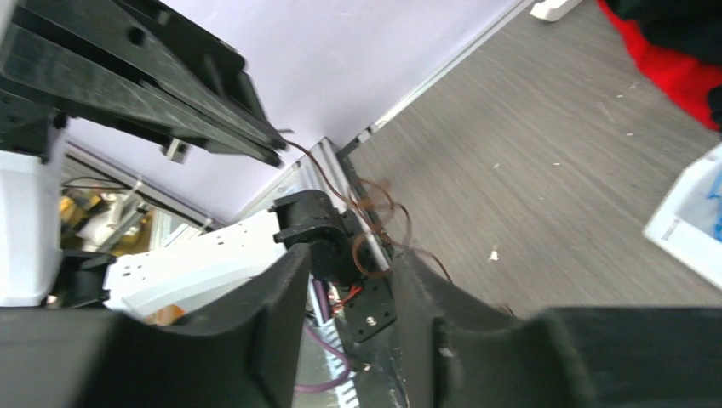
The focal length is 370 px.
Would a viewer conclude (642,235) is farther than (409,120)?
No

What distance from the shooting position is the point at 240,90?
0.685 feet

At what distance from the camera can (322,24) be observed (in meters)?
0.585

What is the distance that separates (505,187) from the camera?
43.8cm

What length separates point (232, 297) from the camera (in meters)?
0.091

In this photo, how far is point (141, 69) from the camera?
0.534ft

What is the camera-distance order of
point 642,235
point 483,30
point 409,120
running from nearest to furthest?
1. point 642,235
2. point 409,120
3. point 483,30

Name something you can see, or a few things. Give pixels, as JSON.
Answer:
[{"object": "brown cable", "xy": [381, 234]}]

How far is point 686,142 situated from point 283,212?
1.343 feet

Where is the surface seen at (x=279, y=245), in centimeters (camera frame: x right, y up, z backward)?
(-8.3, -4.0, -39.7)

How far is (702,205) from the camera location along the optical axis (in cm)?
28.5

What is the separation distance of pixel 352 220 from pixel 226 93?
0.364 m

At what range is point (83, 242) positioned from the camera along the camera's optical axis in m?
1.140

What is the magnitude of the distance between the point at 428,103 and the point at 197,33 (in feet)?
1.487

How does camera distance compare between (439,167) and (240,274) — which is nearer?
(240,274)

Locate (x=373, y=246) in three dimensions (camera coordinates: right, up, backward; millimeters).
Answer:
(23, -53, -506)

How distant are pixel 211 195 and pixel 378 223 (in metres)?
0.376

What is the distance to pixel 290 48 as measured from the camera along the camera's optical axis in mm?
594
